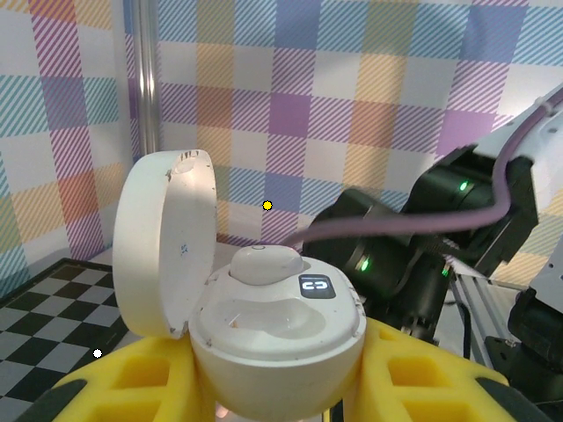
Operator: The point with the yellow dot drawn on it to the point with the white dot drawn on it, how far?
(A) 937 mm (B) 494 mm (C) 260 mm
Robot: B
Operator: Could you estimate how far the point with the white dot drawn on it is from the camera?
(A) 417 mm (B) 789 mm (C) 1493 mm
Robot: A
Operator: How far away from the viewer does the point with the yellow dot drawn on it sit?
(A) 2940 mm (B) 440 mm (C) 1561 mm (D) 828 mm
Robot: D
